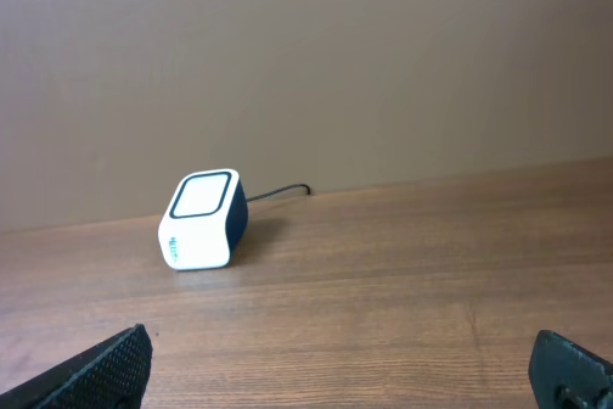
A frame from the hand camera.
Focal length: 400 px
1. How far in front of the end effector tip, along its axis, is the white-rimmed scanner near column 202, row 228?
Around 13.6 inches.
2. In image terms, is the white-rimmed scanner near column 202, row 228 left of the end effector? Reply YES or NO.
YES.
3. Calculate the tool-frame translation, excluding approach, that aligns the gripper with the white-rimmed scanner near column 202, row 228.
6.6 inches to the left / 6.0 inches down.
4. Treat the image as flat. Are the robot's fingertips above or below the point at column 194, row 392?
Above.
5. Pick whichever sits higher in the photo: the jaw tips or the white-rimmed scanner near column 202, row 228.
The white-rimmed scanner near column 202, row 228.
